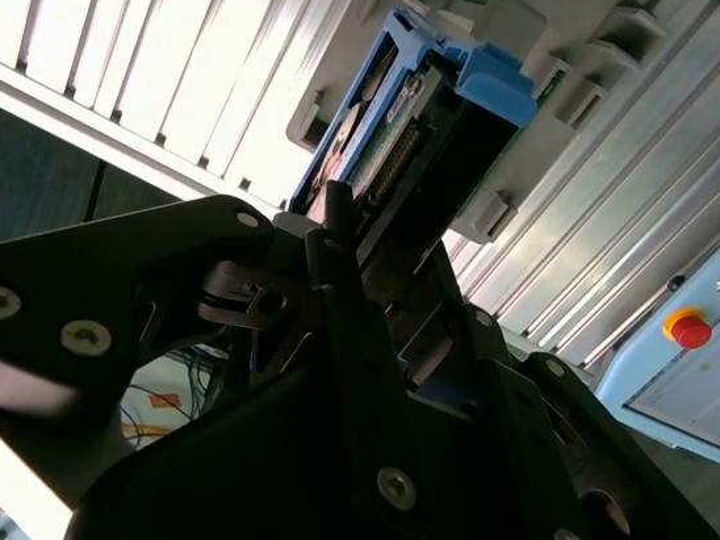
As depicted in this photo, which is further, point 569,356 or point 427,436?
point 569,356

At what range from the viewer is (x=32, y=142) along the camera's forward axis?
1247 mm

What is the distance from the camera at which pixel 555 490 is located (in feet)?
0.26

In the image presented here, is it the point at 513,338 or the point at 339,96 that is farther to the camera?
the point at 513,338

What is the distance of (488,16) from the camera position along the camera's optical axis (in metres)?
0.26

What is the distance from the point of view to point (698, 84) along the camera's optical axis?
0.42 metres

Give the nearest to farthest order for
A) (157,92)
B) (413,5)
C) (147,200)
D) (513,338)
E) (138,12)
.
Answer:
(413,5) < (138,12) < (157,92) < (513,338) < (147,200)

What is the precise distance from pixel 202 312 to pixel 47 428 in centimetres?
4.4

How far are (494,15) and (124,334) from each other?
0.25 meters

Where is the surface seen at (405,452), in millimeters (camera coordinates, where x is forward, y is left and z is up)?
(73, -6, -26)

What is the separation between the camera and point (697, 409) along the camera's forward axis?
21.60 inches

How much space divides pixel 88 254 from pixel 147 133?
39.2 centimetres

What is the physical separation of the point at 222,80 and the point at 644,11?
30.6 centimetres

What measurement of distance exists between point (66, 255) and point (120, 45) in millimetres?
388

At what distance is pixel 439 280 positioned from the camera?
14.1 centimetres

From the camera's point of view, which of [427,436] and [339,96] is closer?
[427,436]

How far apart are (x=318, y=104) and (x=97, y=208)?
113.0 cm

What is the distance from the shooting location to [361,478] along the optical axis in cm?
6.6

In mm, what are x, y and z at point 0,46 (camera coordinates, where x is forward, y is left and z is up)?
(397, 284, 177)

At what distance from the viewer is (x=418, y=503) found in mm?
67

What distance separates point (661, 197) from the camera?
0.46 meters

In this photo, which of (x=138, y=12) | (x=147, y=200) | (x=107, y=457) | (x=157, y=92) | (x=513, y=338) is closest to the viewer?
(x=107, y=457)

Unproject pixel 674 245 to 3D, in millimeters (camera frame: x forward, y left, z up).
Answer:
(486, -289, 23)
